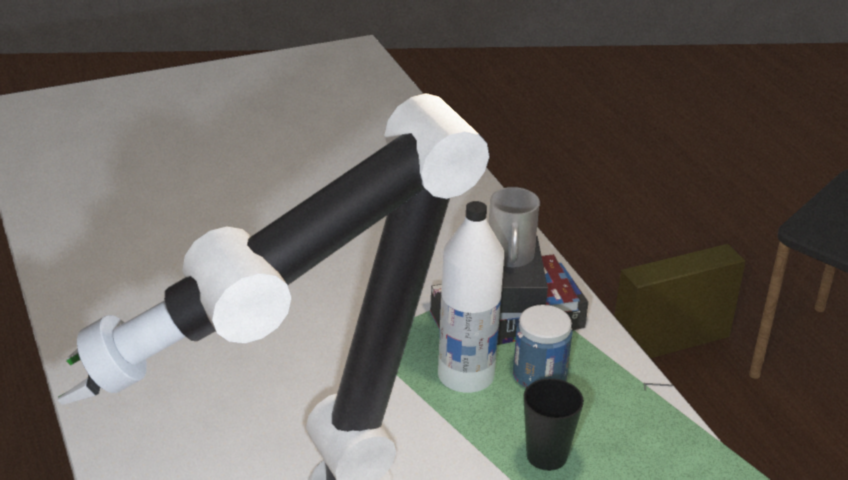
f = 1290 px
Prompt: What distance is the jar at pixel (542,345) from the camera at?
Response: About 1.91m.

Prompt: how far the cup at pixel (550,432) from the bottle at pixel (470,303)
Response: Approximately 0.22m.

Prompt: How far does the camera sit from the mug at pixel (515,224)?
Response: It's about 1.96m away.

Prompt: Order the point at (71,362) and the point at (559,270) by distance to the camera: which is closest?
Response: It's the point at (71,362).

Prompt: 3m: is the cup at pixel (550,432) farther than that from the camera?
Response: no

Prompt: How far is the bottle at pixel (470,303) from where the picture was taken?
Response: It's 1.86m away.

